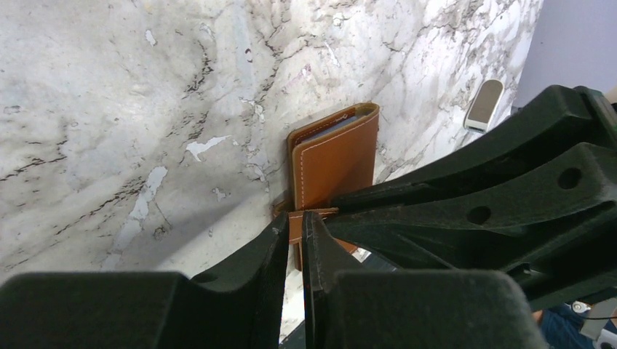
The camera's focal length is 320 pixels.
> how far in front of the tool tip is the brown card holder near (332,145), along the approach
1.7 in
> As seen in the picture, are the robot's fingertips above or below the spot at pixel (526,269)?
above
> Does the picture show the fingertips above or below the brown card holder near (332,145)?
below
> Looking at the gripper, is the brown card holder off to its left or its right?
right
